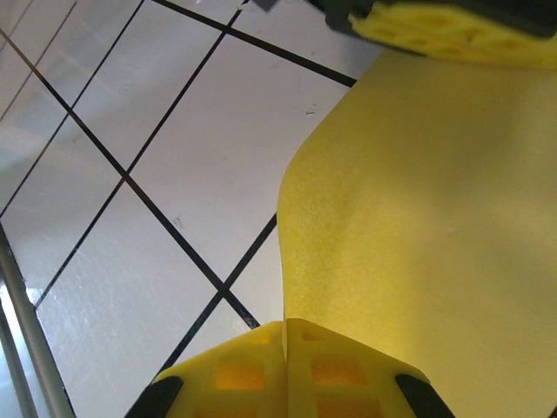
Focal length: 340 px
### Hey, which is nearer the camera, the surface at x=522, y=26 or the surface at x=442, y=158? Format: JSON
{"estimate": "surface at x=522, y=26"}

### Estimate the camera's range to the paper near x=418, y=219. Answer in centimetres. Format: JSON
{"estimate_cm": 11.3}

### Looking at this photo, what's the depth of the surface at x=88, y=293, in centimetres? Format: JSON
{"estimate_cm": 18.5}

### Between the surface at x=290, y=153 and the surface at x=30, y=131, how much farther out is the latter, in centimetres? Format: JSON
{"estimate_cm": 12.8}

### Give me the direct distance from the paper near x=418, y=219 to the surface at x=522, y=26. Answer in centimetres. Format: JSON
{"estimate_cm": 5.9}

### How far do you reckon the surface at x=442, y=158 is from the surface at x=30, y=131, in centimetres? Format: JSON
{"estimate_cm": 30.4}

